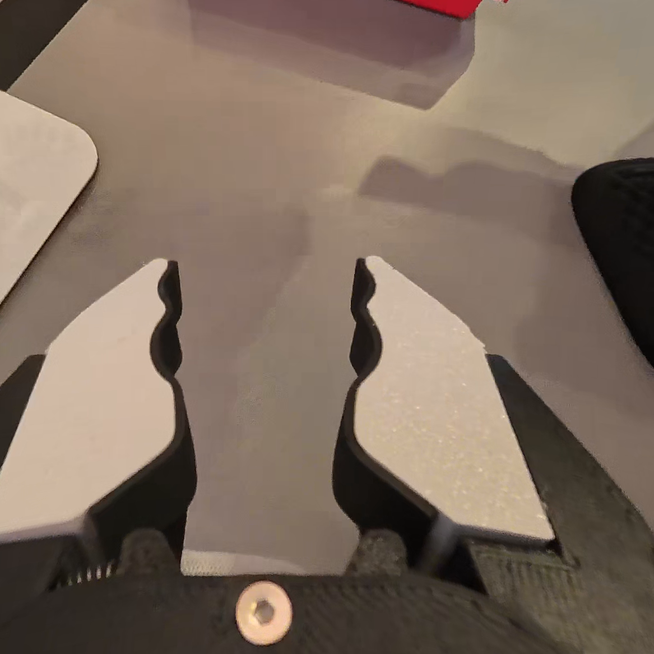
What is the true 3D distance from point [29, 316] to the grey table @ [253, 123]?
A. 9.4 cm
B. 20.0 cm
B.
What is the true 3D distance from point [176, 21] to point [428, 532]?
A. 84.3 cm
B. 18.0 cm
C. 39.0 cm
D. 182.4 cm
C.
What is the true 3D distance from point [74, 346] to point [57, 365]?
0.6 cm.
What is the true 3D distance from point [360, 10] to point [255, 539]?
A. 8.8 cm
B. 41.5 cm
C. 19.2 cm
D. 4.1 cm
B.
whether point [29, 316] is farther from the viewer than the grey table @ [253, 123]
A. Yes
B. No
B.
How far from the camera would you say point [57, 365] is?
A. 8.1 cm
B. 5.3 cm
A.
